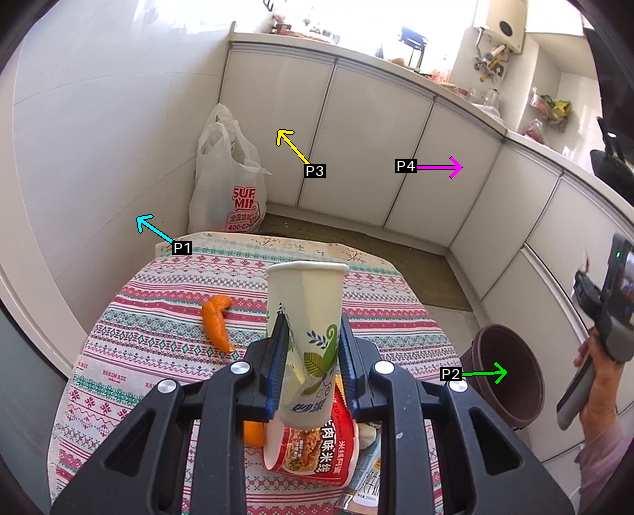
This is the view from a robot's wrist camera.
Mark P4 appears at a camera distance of 86cm.
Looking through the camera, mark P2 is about 43cm away.
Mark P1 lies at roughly 49cm from the camera.
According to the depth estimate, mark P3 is 81cm from the camera.
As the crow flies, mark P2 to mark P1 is 102cm.
